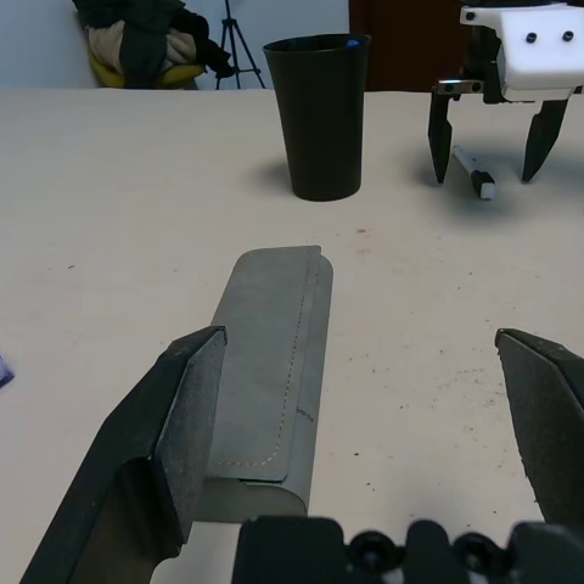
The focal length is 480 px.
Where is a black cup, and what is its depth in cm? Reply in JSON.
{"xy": [319, 72], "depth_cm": 32.6}
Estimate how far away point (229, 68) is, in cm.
171.6
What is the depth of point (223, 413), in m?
0.183
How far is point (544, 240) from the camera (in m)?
0.316
